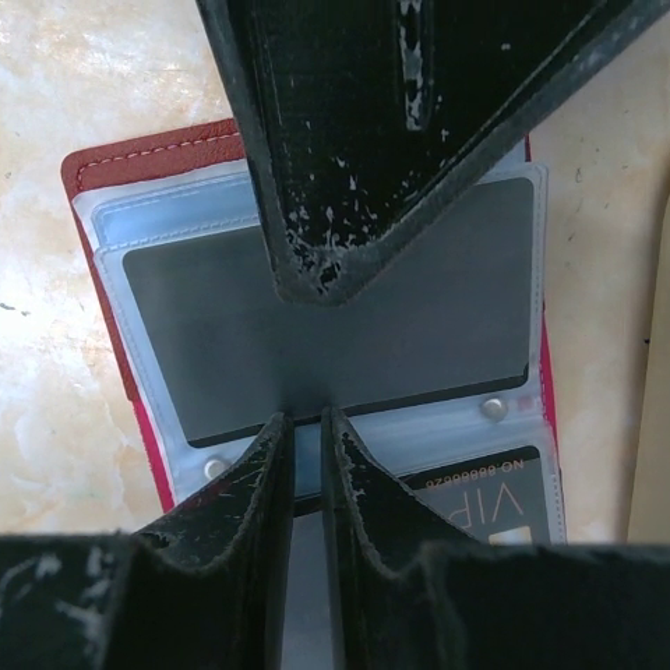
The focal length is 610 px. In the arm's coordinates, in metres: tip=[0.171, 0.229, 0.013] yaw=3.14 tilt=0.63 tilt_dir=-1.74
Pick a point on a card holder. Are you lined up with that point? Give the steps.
Card holder: pixel (419, 356)
Going straight down, the gripper lands at: (306, 422)
Error right in the image: about 0.026 m
Error up in the image: about 0.018 m
Image right, in the arm's axes = (cos(yaw), sin(yaw)) = (cos(3.14), sin(3.14)) = (-1.000, 0.002)
Image up, in the arm's axes = (-sin(yaw), cos(yaw)) = (-0.002, -1.000)
Move = error right * image right + error up * image up = 0.026 * (-1.000, 0.002) + 0.018 * (-0.002, -1.000) = (-0.026, -0.018) m
Goal = tip + move = (0.171, 0.229) + (-0.026, -0.018) = (0.145, 0.211) m
Length of the move = sqrt((-0.026)^2 + (-0.018)^2) = 0.032 m
Lined up (within 0.02 m)? 0.032 >= 0.02, so no
